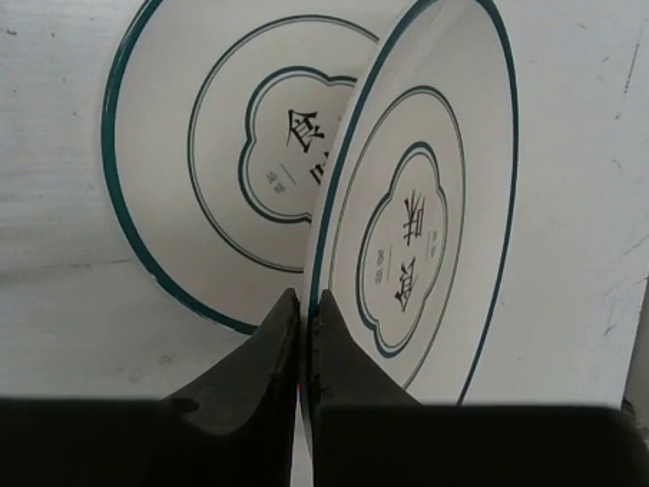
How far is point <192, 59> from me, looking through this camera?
About 23.4 cm.
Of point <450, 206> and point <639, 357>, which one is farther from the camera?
Point <639, 357>.
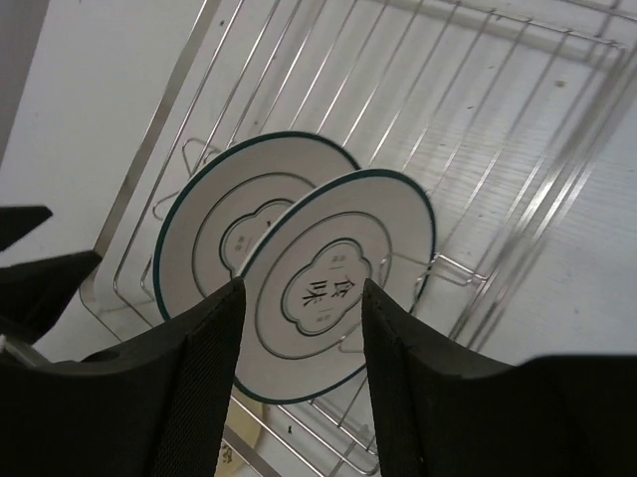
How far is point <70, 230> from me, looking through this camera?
About 52.8 cm.
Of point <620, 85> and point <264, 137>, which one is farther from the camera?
Point <620, 85>.
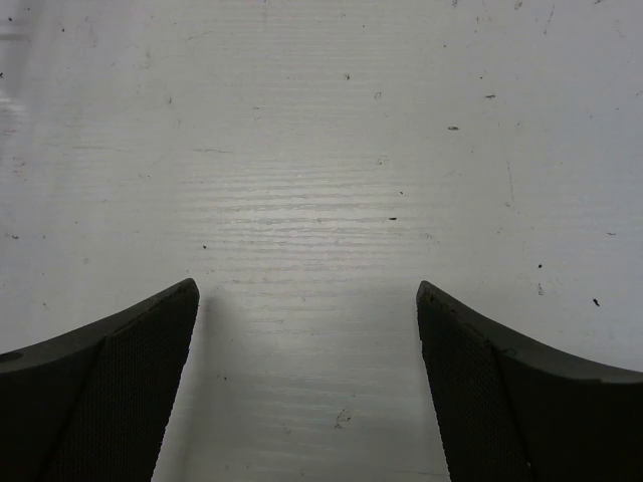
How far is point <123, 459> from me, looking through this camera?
About 9.5 cm.
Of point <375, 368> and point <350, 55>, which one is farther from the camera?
Point <350, 55>.
